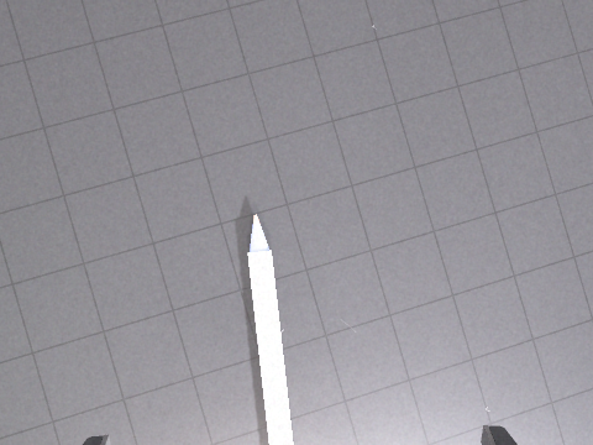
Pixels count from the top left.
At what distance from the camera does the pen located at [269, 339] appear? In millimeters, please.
It's roughly 253 millimeters from the lens.

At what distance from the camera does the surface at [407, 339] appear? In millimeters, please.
It's roughly 267 millimeters from the lens.

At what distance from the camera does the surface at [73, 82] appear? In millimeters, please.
It's roughly 261 millimeters from the lens.

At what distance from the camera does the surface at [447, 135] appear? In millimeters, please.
It's roughly 272 millimeters from the lens.

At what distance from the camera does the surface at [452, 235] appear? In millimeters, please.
It's roughly 270 millimeters from the lens.

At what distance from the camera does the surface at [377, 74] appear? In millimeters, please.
It's roughly 270 millimeters from the lens.

